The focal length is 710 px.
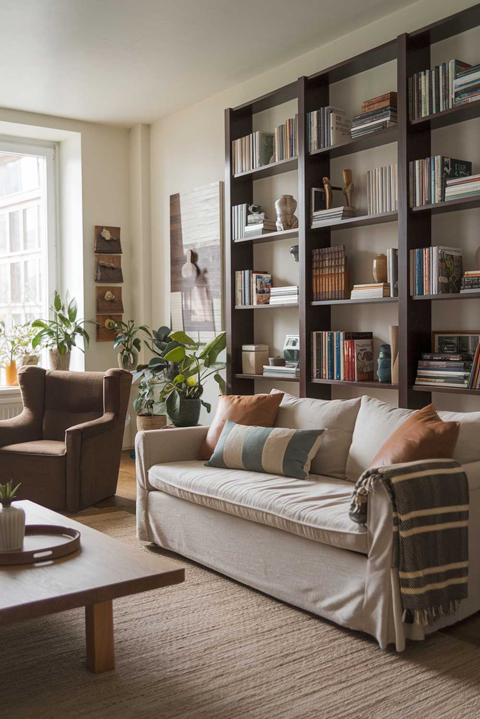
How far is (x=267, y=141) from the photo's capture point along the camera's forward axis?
4.66 meters

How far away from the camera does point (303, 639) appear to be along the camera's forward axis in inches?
100

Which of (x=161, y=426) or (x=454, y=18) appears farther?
(x=161, y=426)

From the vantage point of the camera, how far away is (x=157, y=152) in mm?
6105

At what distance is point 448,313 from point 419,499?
1.56m

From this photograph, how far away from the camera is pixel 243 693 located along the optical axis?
2180mm

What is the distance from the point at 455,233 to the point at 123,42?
236 centimetres

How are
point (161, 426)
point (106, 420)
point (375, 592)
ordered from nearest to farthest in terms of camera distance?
point (375, 592) < point (106, 420) < point (161, 426)

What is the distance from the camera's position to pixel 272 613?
2801 millimetres

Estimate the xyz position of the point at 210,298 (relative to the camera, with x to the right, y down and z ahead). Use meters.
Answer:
(-0.22, -0.47, 5.43)

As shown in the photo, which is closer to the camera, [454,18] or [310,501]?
[310,501]

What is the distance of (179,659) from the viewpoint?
2.42m

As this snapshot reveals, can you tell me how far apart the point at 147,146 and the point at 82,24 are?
6.95ft

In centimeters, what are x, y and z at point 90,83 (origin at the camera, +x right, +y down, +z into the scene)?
(-108, -200, 509)

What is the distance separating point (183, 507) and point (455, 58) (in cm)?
267

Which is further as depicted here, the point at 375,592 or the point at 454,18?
the point at 454,18

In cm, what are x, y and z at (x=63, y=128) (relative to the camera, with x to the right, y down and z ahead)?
(-150, -196, 598)

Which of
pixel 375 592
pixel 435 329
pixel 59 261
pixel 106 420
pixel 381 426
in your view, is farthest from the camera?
pixel 59 261

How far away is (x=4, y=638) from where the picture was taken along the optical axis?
258 centimetres

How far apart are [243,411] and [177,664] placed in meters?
1.49

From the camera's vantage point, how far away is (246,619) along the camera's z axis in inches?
108

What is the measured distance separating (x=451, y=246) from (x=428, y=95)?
30.1 inches

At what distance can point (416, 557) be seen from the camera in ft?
7.79
